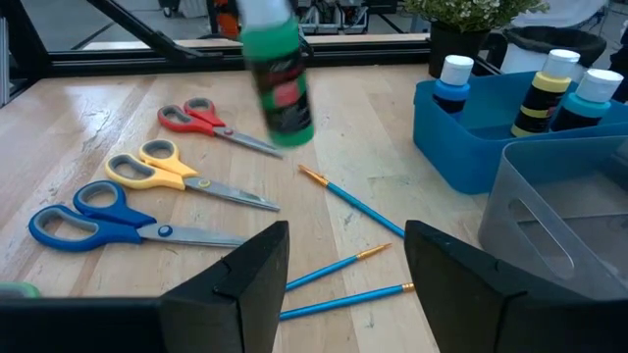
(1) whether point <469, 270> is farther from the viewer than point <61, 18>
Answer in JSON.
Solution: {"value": false}
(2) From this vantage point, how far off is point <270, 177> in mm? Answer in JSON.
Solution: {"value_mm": 326}
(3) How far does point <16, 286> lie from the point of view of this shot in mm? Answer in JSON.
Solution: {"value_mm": 219}
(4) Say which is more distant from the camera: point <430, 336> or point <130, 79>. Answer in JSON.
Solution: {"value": "point <130, 79>"}
